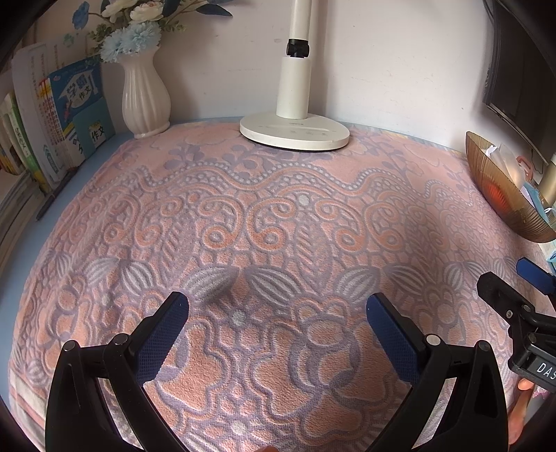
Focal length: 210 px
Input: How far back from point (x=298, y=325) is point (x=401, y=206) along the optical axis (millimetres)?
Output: 70 mm
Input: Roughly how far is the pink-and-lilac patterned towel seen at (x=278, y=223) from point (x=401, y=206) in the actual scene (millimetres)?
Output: 125 mm
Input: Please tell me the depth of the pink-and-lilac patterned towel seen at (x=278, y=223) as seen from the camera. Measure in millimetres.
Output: 163 mm
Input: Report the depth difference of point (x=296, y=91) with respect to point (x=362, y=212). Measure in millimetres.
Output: 81 mm
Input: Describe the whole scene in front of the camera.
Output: A patterned pink and lilac cloth covers most of a table, with black gripper parts reaching in from the bottom and right edges. At the back are a white vase of flowers and a white pole on a round base, against a pale wall. Books stand on the left, and a woven basket with some items in it sits on the right near a dark screen-like panel.
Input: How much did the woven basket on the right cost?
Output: The photo doesn't show what the basket cost, so I can't tell.
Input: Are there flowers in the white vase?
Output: Yes, there are.
